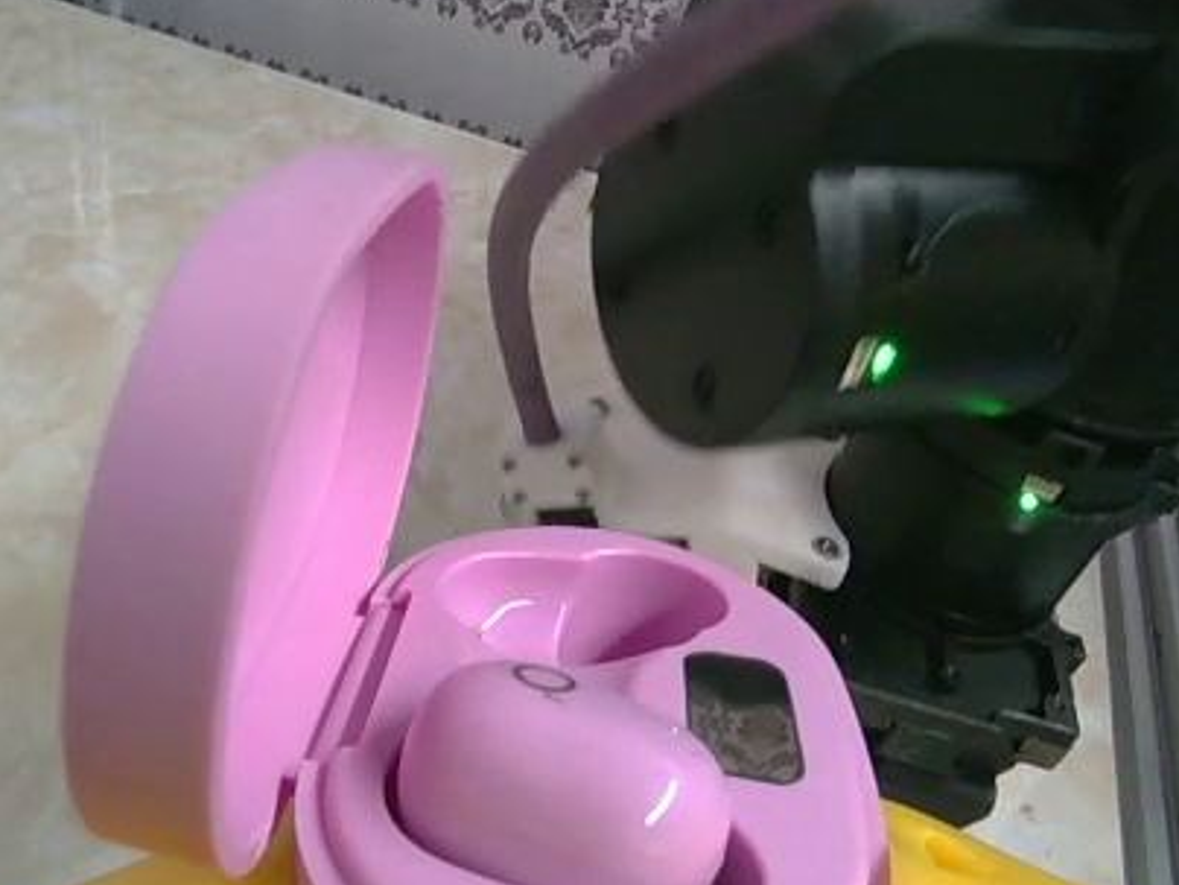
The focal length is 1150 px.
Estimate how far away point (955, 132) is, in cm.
14.6
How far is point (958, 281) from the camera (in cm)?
15.5
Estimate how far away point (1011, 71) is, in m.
0.14
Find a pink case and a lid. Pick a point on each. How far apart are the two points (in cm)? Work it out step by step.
Pink case: at (220, 541), depth ≈ 5.5 cm
Lid: at (258, 448), depth ≈ 5.4 cm
Offset across the image ≈ 0.5 cm
Depth offset = 5.5 - 5.4 = 0.1 cm
Distance = √(offset across the image² + depth offset²) = √(0.5² + 0.1²) = 0.5 cm
